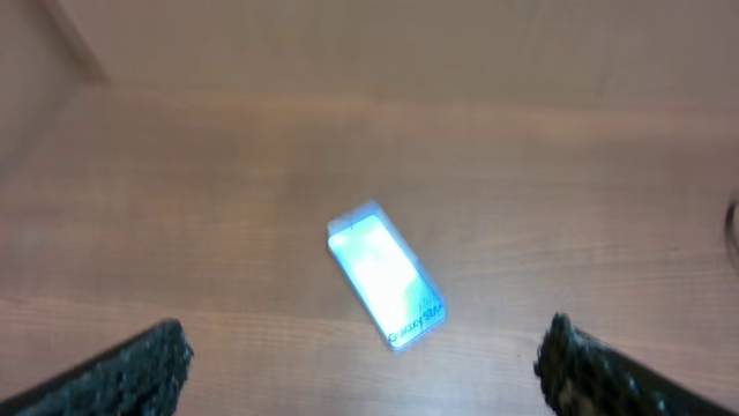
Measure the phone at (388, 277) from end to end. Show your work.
Actual size ≈ 17.5 cm
Edge pixels: (349, 214), (423, 333)
Size in the image = √((423 − 349)² + (333 − 214)²) = 140 px
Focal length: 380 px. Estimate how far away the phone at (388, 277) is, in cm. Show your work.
Depth = focal length × actual size ÷ size in the image = 380 × 17.5 ÷ 140 = 47.5 cm
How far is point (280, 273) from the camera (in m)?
0.452
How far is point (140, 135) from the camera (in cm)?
57.4
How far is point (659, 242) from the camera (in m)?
0.471
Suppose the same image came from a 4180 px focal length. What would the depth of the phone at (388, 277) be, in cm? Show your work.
Depth = focal length × actual size ÷ size in the image = 4180 × 17.5 ÷ 140 = 522.5 cm
